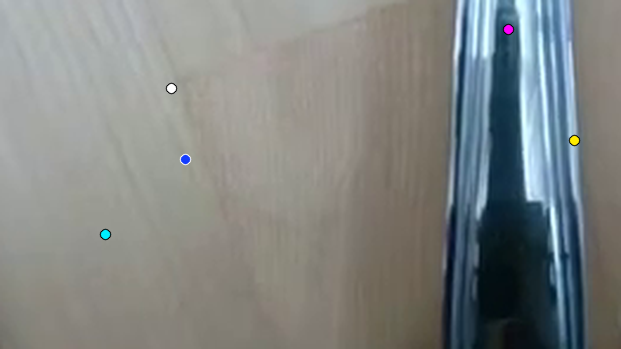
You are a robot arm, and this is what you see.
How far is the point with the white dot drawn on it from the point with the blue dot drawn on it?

It's about 0.3 inches.

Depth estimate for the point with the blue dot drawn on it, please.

The camera is 3.7 inches from the point with the blue dot drawn on it.

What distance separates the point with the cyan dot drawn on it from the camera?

I'd say 3.9 inches.

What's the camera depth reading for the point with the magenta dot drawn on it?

I'd say 3.2 inches.

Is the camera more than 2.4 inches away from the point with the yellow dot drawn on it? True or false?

true

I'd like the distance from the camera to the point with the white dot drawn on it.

3.7 inches, roughly.

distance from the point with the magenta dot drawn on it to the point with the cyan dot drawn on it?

About 2.1 inches apart.

